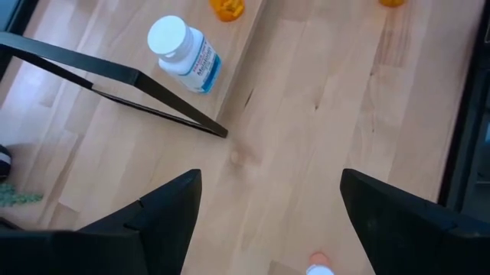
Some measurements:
[request] how far from the white bottle at pixel (189, 60) are the gripper tips right now
Use cm. Answer in JSON.
[reply] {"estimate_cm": 17.6}
[request] distance from camera to the black frame rail at pixel (31, 50) in cm? Answer in JSON.
[reply] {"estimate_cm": 18.7}
[request] The black frame rail at pixel (31, 50) relative to the end effector axis, up/down, as seen from the wrist camera in cm? Answer in JSON. Positive means down.
[reply] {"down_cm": -5.6}
[request] Side offset from my fingertips to the black frame rail at pixel (31, 50) in cm? Answer in JSON. Use signs: + is right.
[reply] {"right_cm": -17.5}
